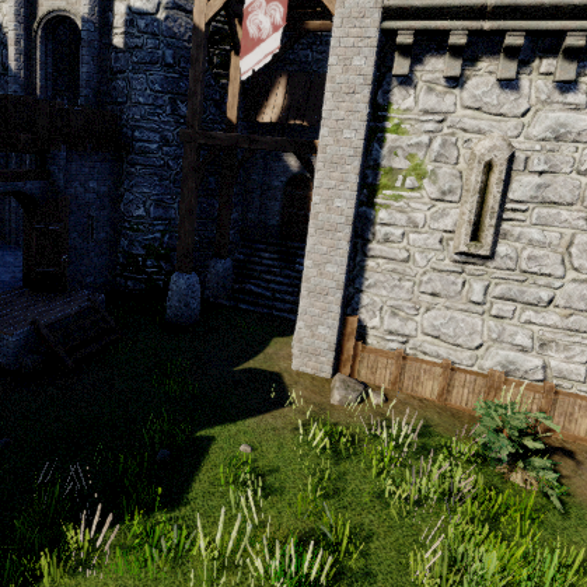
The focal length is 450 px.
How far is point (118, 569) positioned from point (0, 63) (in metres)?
16.3

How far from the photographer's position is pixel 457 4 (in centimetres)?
827

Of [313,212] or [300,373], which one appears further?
[300,373]

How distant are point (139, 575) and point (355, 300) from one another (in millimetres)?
6980

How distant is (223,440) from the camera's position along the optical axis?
8316 mm

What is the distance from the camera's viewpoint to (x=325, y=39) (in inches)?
588

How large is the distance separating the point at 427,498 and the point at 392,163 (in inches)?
253

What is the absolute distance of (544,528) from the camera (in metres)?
7.87

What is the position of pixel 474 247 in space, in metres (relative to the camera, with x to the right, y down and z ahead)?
(3.78, -1.05, 9.85)

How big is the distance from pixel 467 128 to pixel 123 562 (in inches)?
374

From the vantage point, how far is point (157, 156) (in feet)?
44.9

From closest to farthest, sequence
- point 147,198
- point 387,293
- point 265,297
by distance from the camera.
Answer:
point 387,293
point 147,198
point 265,297

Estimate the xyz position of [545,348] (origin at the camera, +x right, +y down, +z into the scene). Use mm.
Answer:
(5233, 1046, 10203)

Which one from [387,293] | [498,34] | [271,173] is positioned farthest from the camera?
[271,173]

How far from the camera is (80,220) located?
12.6 metres

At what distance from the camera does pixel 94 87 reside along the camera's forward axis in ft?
42.3

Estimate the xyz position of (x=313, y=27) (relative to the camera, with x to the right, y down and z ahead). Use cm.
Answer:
(69, -938, 1476)

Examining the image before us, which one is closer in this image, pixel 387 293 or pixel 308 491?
pixel 308 491

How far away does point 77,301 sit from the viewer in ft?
36.9

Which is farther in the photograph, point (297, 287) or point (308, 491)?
point (297, 287)

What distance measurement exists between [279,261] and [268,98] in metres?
5.87

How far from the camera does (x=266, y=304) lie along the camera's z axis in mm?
15027

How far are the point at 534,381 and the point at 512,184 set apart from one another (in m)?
4.25
